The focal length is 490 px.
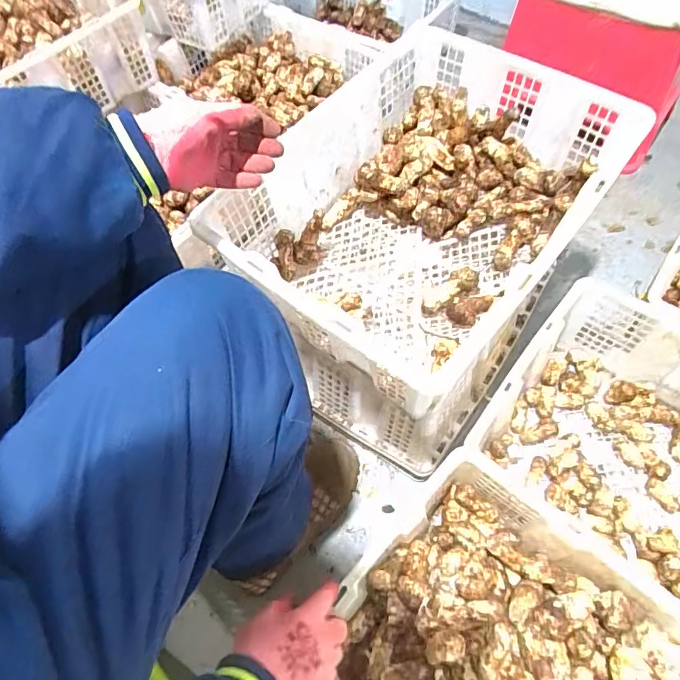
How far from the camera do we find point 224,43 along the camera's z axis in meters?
1.127

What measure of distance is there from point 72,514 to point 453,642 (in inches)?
16.72

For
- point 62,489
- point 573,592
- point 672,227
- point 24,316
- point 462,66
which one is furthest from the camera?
point 672,227

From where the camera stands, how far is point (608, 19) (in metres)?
0.886

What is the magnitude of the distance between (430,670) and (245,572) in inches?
9.08

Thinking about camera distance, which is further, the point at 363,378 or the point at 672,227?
the point at 672,227

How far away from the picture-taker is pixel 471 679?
525mm

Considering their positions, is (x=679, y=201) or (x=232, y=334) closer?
(x=232, y=334)

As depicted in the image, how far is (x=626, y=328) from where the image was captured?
764mm

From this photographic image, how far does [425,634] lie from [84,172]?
0.570 m

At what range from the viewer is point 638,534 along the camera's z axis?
0.699 m

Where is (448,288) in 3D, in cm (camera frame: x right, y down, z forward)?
(14.6, -7.0, 65.7)

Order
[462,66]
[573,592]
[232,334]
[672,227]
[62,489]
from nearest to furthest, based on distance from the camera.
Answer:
[62,489], [232,334], [573,592], [462,66], [672,227]

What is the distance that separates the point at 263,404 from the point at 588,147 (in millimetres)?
596

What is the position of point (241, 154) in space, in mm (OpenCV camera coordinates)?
(-100, -187, 489)

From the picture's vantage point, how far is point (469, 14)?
137.2cm

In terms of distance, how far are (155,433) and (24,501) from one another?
0.083 m

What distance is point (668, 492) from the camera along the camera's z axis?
0.709m

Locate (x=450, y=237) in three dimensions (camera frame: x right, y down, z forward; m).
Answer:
(0.161, -0.150, 0.711)

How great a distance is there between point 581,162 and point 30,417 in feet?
2.363

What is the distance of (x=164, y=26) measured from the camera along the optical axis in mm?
1101

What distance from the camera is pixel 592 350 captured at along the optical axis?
842 millimetres

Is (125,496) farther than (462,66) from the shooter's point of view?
No
